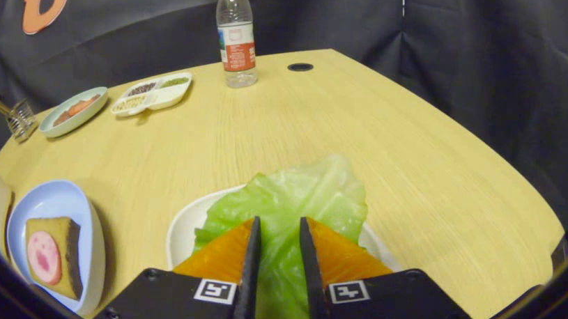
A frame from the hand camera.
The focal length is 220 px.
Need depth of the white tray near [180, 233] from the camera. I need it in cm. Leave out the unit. 15.8
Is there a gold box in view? No.
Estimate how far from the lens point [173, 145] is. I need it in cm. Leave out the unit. 26.4
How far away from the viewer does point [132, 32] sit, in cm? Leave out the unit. 47.4
